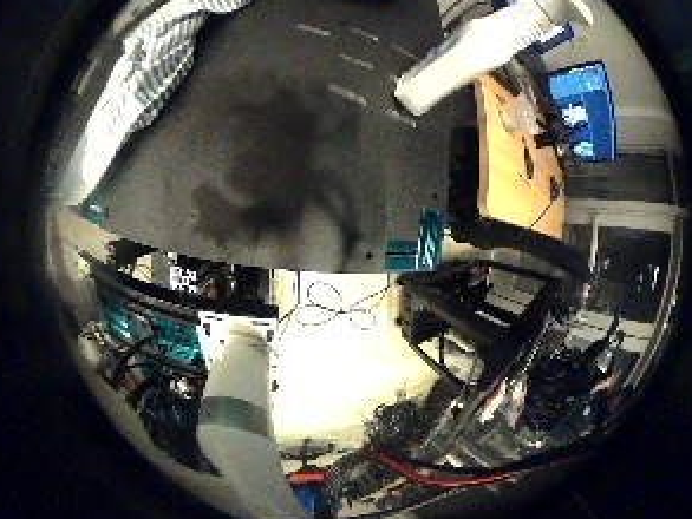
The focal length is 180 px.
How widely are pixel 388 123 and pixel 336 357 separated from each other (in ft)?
4.889

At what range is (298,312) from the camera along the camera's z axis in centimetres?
112.9

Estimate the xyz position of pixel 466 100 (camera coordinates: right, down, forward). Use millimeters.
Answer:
(424, -548, 370)

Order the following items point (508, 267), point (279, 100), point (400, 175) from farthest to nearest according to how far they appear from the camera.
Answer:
point (508, 267)
point (400, 175)
point (279, 100)

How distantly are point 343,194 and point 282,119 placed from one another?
0.111 metres

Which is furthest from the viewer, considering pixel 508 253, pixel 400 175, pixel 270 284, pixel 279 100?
pixel 508 253

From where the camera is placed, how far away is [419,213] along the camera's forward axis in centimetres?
22.6

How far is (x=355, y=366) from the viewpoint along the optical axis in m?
1.421

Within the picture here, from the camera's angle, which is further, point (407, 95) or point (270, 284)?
point (270, 284)

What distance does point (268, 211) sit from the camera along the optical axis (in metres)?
0.173

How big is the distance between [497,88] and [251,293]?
3.605 ft

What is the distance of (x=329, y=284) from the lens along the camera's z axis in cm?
113.6

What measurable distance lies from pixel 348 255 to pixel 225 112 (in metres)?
0.220

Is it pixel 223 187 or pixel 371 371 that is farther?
pixel 371 371

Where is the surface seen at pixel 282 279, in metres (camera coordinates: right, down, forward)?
(-0.370, 0.124, 1.028)

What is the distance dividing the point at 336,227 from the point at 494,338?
0.708 metres

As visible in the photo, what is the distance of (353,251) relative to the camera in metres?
0.212

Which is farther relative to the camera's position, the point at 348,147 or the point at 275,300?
the point at 275,300

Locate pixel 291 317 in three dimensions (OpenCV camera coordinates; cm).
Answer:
(-34.9, 37.8, 113.6)

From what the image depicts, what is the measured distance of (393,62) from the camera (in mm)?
153

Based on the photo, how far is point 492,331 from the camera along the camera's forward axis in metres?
0.537

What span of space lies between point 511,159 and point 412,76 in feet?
1.288

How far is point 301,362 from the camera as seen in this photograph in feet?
4.138
